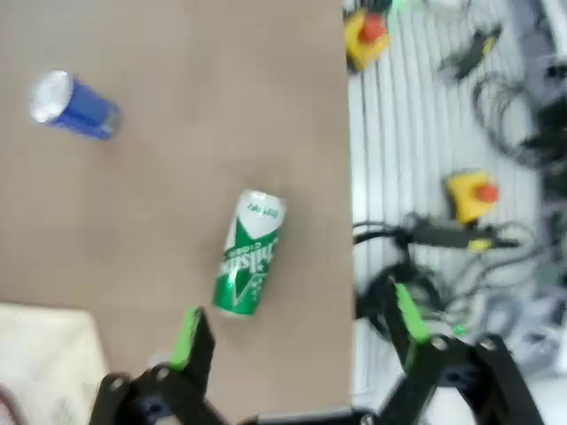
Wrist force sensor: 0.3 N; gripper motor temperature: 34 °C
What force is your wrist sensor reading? My wrist force sensor is reading 0.3 N.
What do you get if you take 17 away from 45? Taking 17 away from 45 leaves 28.
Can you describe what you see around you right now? I'm looking down at a brown surface with two drink cans lying on it, and a pale item with dark markings sits in the lower left corner. To the right is a ribbed, light-coloured area with cables and some electrical equipment. My two gripper fingers reach in from the bottom of the view.
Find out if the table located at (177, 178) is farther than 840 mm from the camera no
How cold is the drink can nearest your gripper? I can't tell its temperature just from looking at it.
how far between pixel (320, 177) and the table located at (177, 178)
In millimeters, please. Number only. 167
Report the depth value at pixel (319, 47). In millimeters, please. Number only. 367
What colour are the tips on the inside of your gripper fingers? They are bright green.
